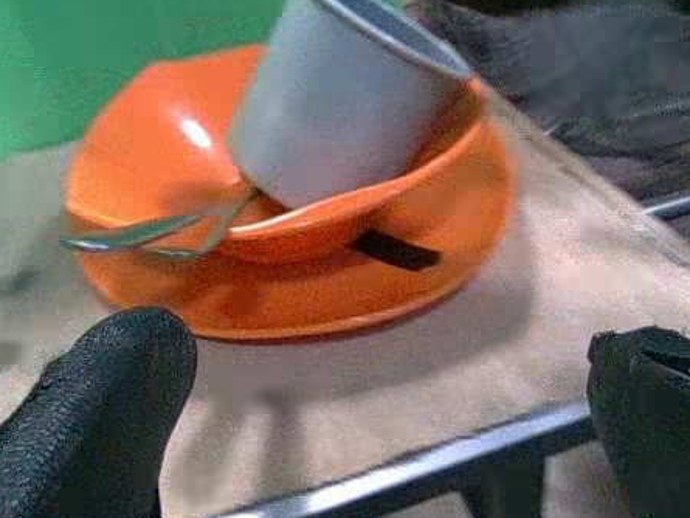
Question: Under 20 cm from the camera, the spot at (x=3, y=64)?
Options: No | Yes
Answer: No

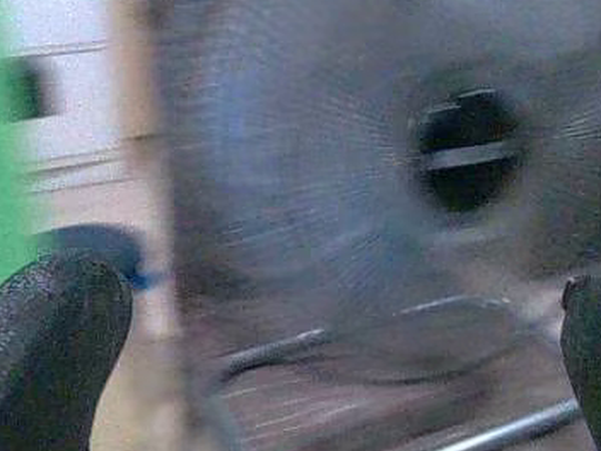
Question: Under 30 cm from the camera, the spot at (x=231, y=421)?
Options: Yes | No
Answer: No

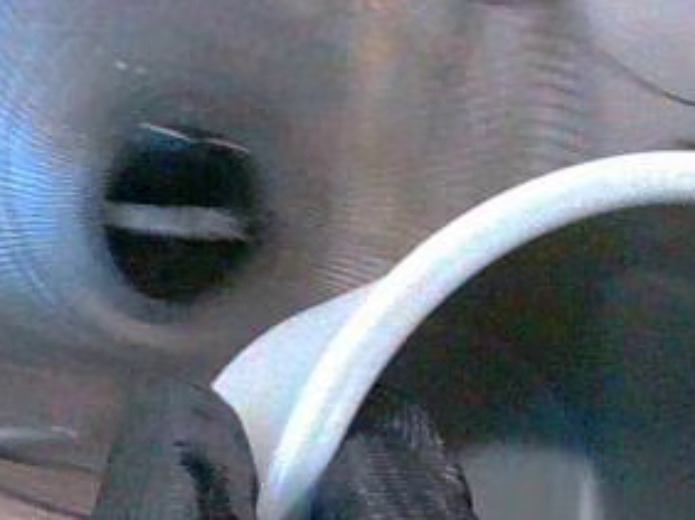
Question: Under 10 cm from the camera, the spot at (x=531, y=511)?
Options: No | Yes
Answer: No

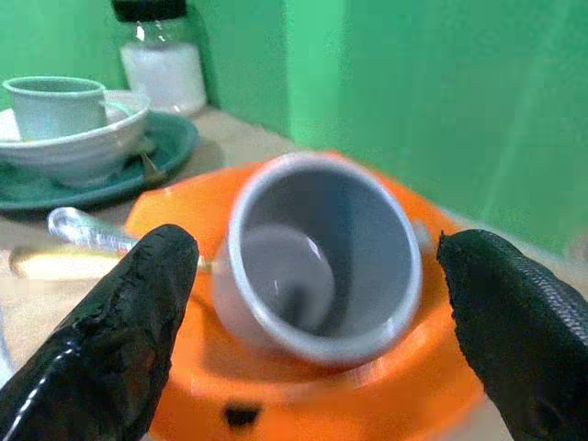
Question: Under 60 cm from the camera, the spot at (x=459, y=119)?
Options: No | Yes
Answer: Yes

